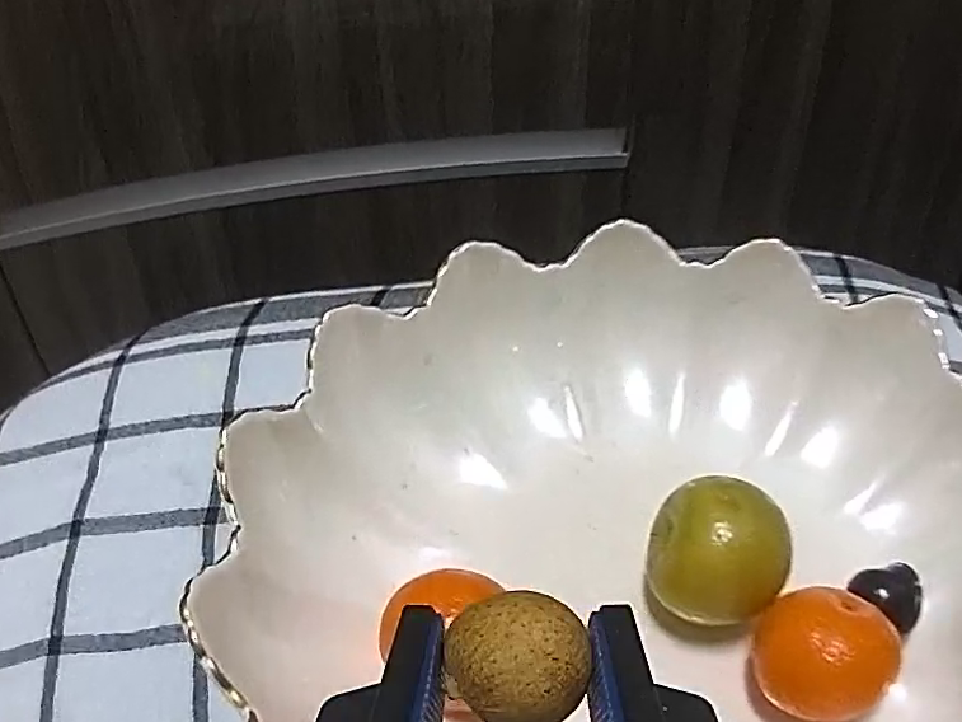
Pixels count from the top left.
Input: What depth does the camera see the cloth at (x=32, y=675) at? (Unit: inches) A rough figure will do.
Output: 9
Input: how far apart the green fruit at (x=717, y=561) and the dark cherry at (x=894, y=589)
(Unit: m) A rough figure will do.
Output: 0.07
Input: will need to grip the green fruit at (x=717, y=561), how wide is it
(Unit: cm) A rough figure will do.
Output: 4
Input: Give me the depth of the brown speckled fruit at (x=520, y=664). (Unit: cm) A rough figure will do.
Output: 11
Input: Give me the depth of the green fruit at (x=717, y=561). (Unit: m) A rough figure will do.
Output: 0.22
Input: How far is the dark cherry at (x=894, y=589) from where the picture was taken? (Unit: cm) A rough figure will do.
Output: 23
